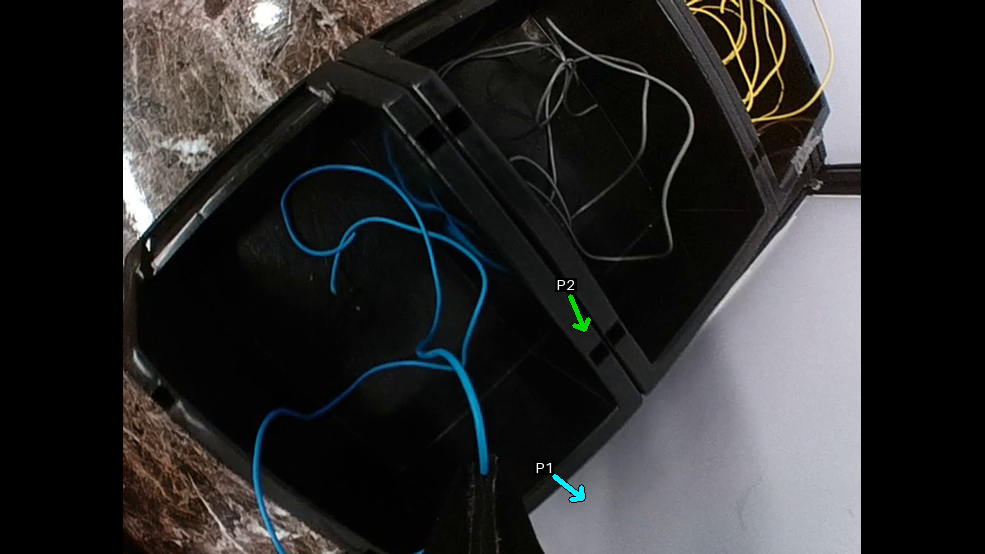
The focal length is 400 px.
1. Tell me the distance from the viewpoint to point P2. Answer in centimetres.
Around 12.8 centimeters
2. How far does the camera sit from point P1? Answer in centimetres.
Around 23.6 centimeters
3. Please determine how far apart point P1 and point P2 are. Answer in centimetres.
Around 17.5 centimeters
